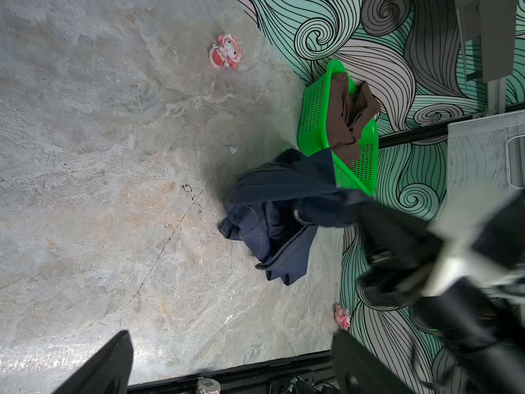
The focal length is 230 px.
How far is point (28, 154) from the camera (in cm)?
26.2
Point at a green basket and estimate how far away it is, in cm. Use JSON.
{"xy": [314, 133], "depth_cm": 58.1}
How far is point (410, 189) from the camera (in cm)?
77.5
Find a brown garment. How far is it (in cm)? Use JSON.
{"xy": [350, 109], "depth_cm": 66.4}
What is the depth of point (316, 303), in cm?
67.0
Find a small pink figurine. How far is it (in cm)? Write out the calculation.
Location: (224, 53)
Endpoints: (209, 52), (240, 51)
Size in pixels = √((240 - 209)² + (52 - 51)²) = 31 px
True size ≈ 6.2 cm
Distance from the camera = focal length × true size / size in pixels = 230 × 6.2 / 31 = 46.0 cm
